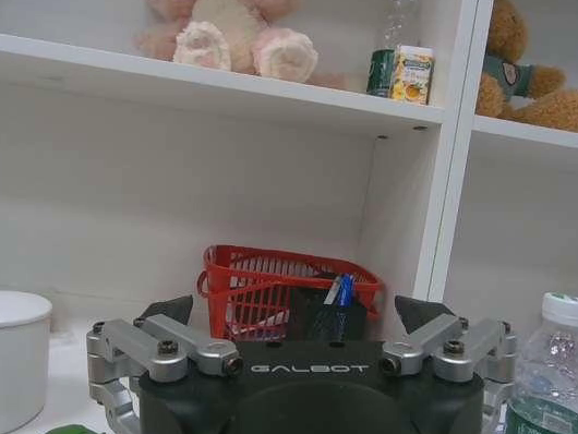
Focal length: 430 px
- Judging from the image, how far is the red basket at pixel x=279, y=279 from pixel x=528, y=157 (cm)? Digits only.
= 43.9
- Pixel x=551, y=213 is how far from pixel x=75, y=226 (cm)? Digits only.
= 83.4
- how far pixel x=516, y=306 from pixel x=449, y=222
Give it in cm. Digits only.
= 40.6
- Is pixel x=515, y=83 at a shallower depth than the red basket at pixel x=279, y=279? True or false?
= false
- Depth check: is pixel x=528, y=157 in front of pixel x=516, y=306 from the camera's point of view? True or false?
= true
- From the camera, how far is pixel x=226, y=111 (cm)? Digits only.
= 63.9
